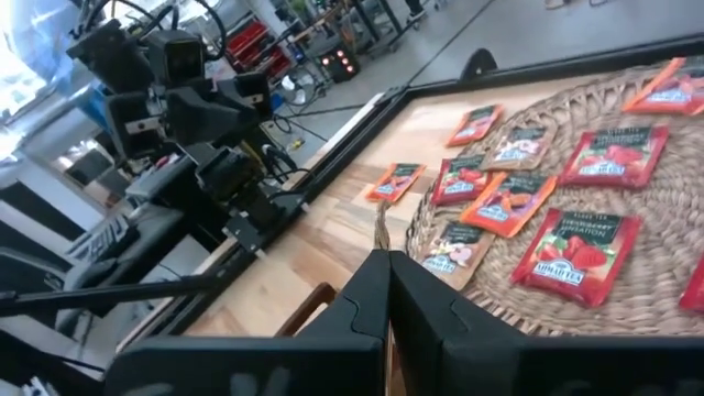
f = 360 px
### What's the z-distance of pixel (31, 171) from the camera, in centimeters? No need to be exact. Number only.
369

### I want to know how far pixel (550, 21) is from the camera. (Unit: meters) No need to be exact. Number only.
2.63

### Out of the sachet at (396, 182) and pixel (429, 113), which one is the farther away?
pixel (429, 113)

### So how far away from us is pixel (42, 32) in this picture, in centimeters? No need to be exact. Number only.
87

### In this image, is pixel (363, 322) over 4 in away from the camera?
nope

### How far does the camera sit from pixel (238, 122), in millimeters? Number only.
353

